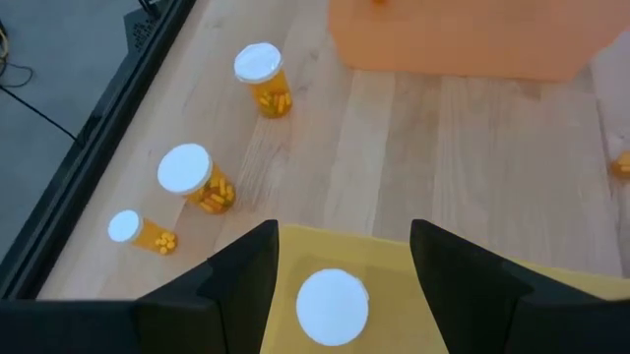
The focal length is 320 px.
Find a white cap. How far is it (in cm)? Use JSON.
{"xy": [334, 307], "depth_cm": 19.4}
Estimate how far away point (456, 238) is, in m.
0.088
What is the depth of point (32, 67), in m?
1.842
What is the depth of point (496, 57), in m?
0.299
